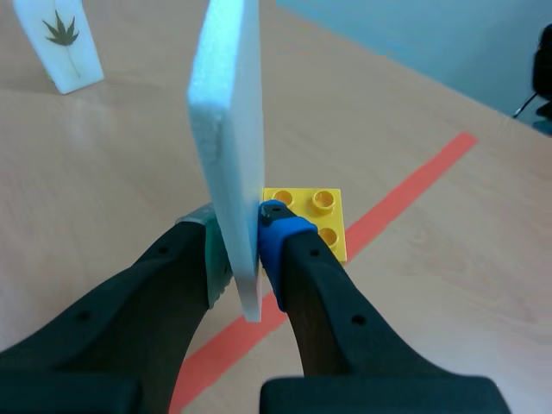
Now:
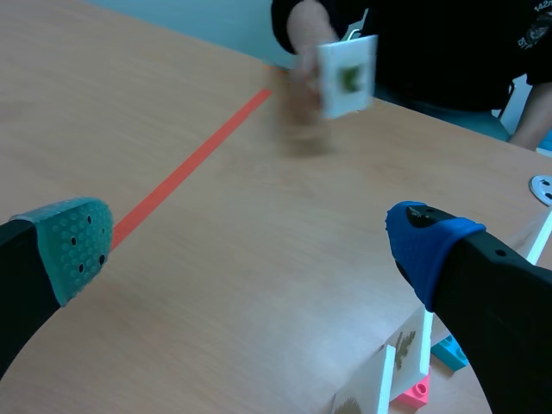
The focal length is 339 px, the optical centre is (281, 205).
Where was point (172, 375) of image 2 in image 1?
out of view
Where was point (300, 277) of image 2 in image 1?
out of view
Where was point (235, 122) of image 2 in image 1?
[427, 176]
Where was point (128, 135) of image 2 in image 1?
[271, 162]
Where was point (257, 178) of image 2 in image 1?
[471, 291]
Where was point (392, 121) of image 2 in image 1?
out of view
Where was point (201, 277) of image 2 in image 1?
out of view
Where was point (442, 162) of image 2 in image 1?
out of view
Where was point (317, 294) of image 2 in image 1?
out of view
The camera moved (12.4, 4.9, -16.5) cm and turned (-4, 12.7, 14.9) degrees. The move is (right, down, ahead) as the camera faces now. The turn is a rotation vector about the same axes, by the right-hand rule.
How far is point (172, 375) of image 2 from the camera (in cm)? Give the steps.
In image 1: out of view, so can't triangulate
Depth by eye ≈ 28.0 cm
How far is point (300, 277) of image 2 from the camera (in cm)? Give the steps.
In image 1: out of view, so can't triangulate
Depth by eye ≈ 35.4 cm
